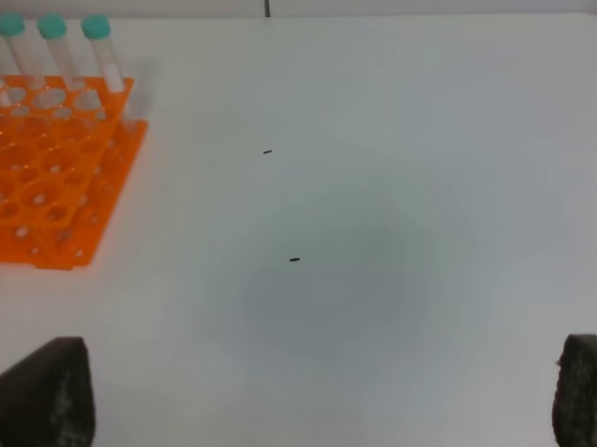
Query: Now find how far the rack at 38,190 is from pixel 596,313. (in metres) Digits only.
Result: 0.414
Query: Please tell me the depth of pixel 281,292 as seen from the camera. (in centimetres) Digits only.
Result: 45.6
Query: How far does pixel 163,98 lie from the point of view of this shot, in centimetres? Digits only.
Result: 61.3
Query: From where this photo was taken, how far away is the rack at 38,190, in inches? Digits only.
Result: 18.5
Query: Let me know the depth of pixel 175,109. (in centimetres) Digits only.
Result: 60.1
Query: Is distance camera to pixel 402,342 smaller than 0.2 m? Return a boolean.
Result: False
